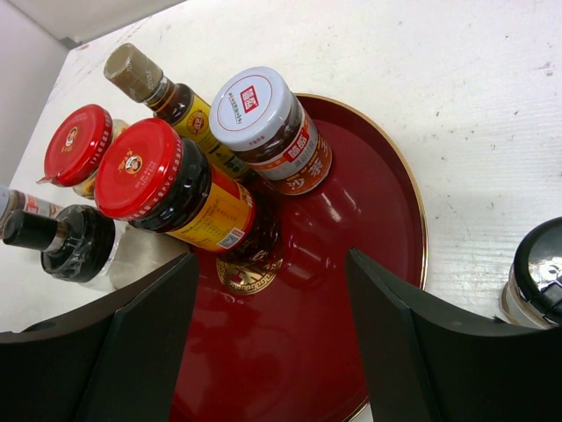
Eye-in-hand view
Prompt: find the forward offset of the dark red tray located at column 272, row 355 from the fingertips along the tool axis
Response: ~0.007 m.

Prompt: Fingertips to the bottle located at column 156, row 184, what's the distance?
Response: ~0.083 m.

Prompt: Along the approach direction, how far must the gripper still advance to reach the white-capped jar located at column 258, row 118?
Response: ~0.111 m.

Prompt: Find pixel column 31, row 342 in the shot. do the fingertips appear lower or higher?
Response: Higher.

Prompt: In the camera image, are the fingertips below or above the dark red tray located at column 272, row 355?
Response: Above.

